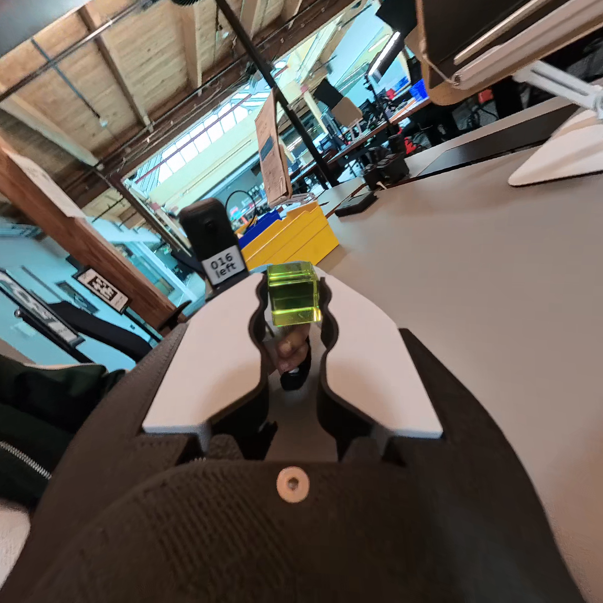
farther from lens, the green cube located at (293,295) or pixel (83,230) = pixel (83,230)
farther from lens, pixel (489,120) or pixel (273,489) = pixel (489,120)
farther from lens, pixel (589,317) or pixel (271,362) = pixel (271,362)
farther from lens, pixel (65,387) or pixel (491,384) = pixel (65,387)
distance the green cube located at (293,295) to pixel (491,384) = 14.4 cm
